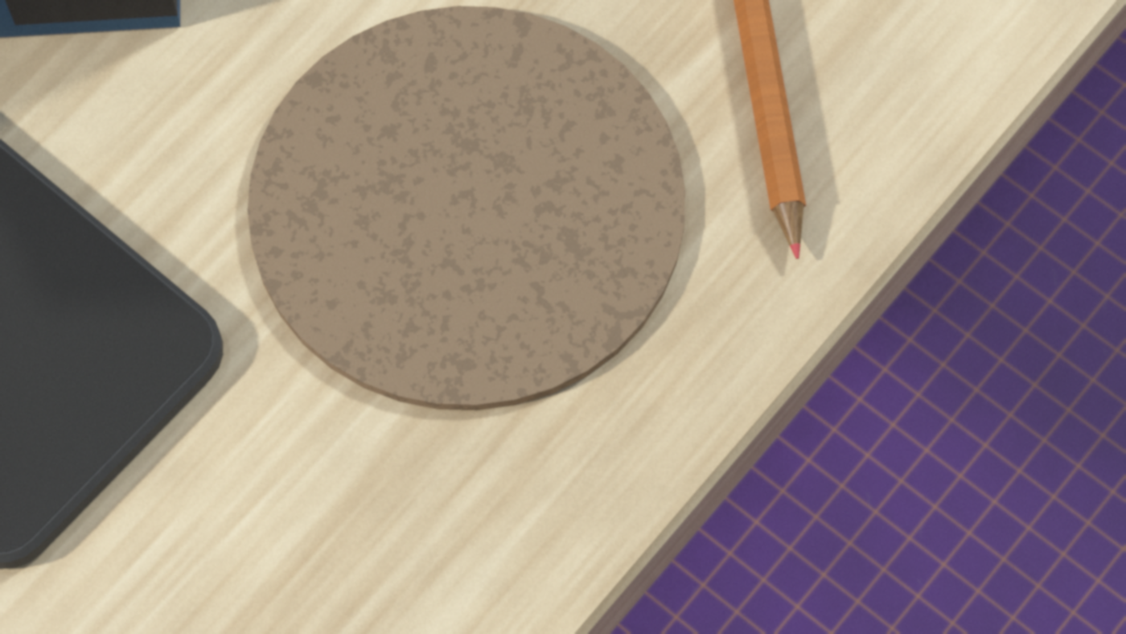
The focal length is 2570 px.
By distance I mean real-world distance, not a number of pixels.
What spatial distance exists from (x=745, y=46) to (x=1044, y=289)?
3.058 ft

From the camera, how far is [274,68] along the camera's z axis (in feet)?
2.075

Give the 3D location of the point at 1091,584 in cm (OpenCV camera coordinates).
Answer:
(30.0, 15.2, 146.0)

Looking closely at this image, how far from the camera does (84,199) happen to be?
619 millimetres

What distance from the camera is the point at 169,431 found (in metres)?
0.597

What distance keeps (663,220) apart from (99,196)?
5.35 inches

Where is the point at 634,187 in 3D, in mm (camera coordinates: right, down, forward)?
(17, -31, 616)

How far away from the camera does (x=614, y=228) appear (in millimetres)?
612

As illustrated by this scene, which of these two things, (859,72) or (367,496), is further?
(859,72)

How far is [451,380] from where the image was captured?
598mm

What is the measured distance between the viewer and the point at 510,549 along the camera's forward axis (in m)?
0.587

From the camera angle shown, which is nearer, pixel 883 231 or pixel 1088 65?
pixel 883 231

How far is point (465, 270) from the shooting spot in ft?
1.995

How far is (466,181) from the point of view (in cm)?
61.7

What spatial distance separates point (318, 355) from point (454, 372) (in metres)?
0.032

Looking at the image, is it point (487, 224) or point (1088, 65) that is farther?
point (1088, 65)

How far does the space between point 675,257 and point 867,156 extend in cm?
5.5
